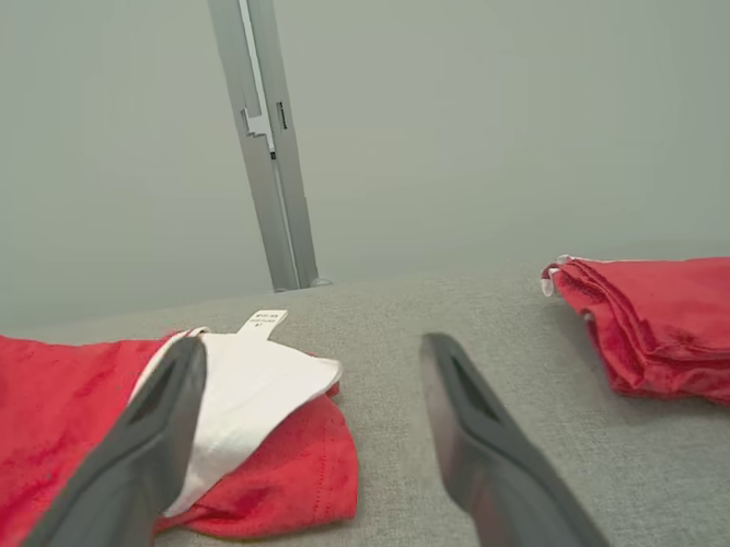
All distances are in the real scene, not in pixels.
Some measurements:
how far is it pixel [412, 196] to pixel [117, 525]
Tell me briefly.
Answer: approx 64.9 centimeters
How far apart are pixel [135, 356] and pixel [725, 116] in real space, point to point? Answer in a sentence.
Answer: My estimate is 67.3 centimeters.
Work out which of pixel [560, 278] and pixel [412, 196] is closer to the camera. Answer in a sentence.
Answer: That would be pixel [560, 278].
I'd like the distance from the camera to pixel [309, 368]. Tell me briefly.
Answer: Estimated at 27.0 centimeters.
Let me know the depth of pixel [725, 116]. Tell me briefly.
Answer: 65.3 centimeters, roughly.
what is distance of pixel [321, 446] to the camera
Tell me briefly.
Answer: Maybe 25.2 centimeters.
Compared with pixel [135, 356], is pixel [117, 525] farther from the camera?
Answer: no
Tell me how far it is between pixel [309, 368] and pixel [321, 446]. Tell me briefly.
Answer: Somewhere around 4.0 centimeters.
